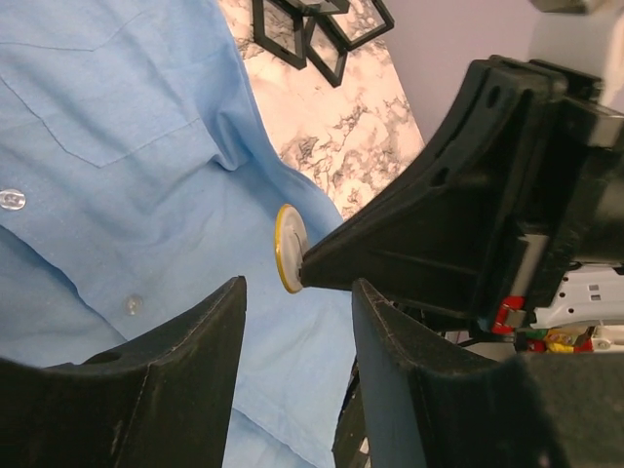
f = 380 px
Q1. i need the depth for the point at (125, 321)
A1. About 22.4 centimeters

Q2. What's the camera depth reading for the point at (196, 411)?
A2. About 8.7 centimeters

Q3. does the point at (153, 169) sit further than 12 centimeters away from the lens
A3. Yes

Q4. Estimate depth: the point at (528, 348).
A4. About 84.9 centimeters

